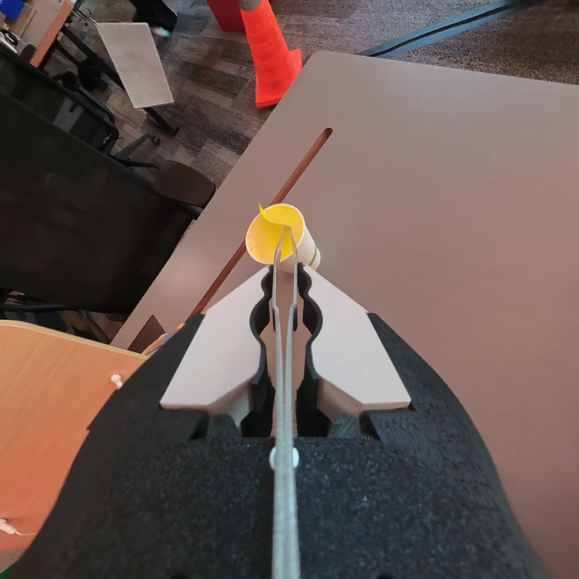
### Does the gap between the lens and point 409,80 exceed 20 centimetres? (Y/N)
Y

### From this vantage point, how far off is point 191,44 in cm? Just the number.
220.4

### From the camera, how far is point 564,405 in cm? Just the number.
25.5

